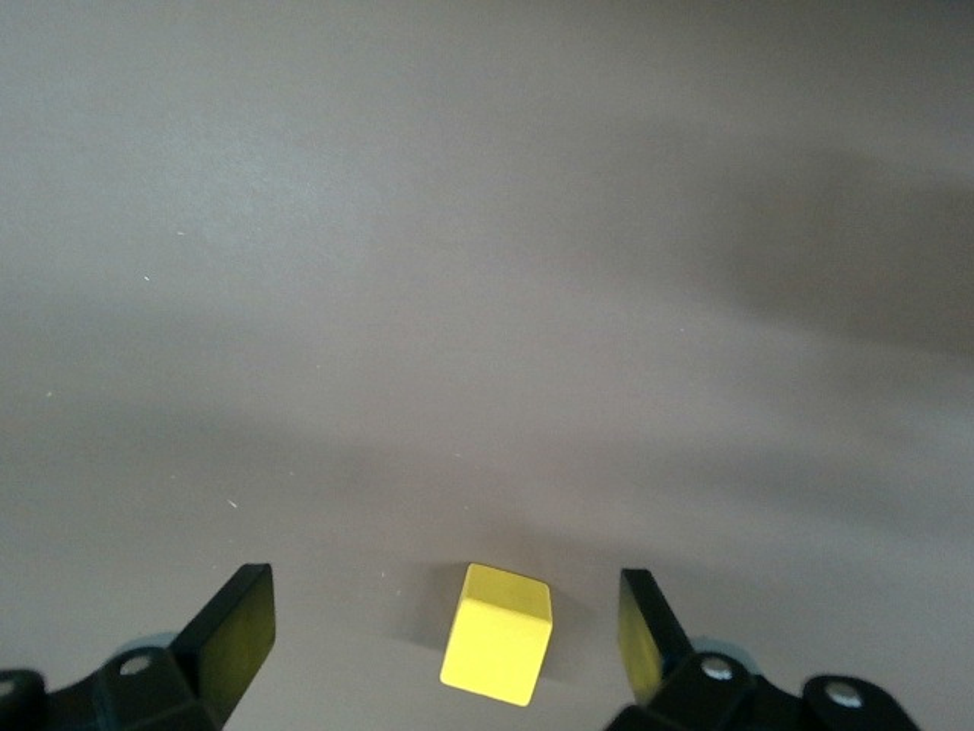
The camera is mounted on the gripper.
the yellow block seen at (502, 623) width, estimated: 5.0 centimetres
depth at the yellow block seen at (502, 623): 30.4 centimetres
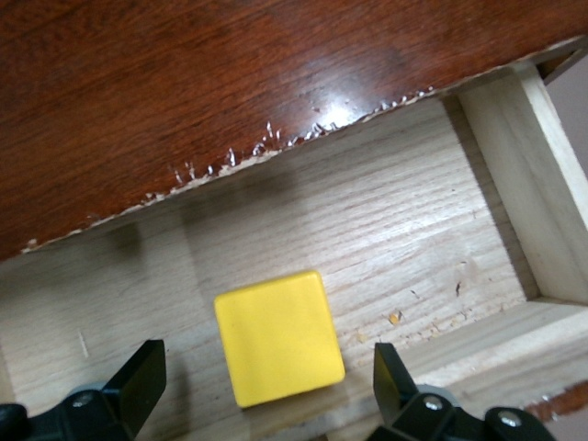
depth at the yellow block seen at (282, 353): 15.6 centimetres
